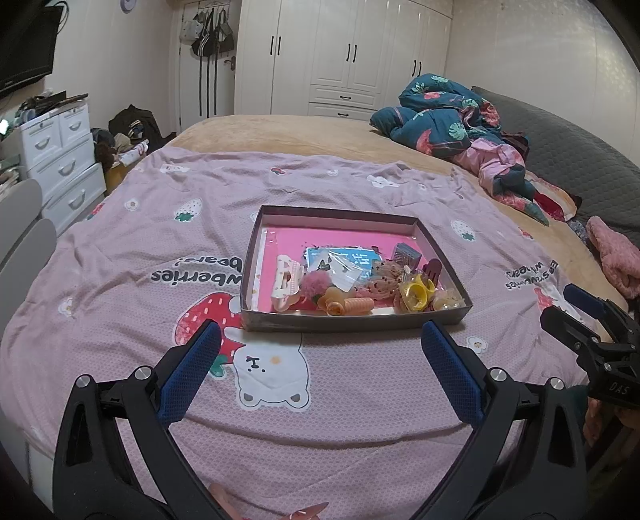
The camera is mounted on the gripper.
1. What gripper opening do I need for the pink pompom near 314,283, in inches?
Somewhere near 1.6 inches.
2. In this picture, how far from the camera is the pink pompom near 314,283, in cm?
I'd estimate 27.9 centimeters.
